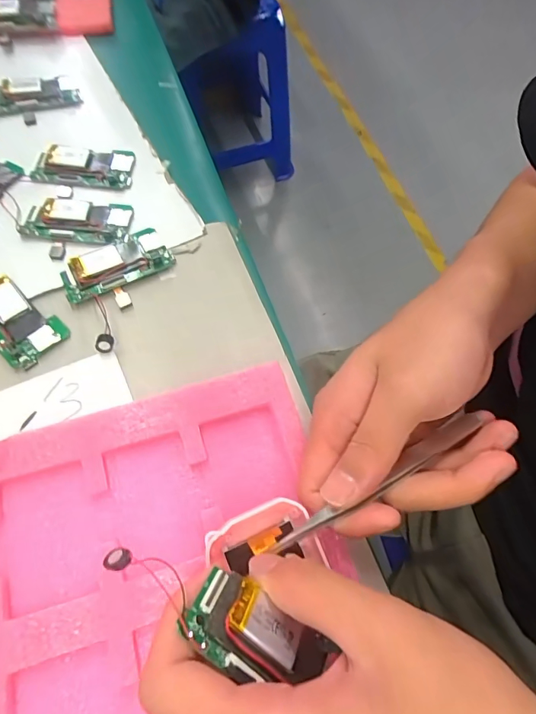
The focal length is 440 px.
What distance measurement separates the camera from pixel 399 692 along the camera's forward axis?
5.24 inches

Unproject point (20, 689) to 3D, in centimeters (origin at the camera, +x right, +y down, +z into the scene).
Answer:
(-11.0, 14.7, 19.4)

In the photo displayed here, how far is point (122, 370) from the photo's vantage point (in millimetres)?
272

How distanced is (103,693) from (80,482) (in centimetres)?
9.5

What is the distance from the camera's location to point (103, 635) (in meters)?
0.202

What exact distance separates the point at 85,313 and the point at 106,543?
5.70 inches

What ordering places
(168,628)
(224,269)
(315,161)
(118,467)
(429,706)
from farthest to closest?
1. (315,161)
2. (224,269)
3. (118,467)
4. (168,628)
5. (429,706)

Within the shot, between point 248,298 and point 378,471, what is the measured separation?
0.154m

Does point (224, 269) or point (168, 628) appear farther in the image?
point (224, 269)

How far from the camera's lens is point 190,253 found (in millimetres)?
310

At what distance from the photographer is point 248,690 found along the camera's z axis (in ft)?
0.451

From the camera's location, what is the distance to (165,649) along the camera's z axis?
0.497ft

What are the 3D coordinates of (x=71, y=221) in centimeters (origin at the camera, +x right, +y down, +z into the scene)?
(-13.8, -9.5, 30.6)

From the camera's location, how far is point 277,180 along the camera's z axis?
4.411ft

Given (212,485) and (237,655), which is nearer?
(237,655)

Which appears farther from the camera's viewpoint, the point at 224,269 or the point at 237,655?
the point at 224,269

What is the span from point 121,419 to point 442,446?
16.9 cm

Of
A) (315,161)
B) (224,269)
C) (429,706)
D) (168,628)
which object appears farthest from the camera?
(315,161)

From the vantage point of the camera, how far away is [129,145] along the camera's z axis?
1.162 ft

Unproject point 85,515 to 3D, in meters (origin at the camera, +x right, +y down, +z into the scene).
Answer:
(-0.095, 0.083, 0.228)

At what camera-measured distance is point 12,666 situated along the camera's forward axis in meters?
0.194

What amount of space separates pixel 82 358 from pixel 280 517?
156 millimetres
